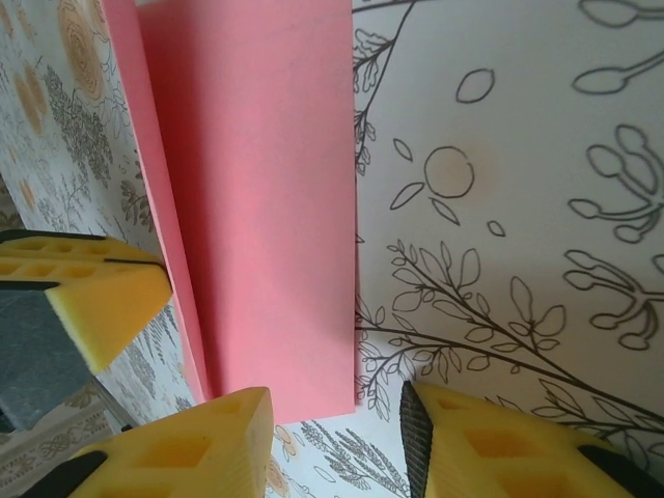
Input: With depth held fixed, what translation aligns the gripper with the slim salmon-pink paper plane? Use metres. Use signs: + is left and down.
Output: [+0.024, -0.059]
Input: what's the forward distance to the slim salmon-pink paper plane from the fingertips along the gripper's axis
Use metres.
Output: 0.035
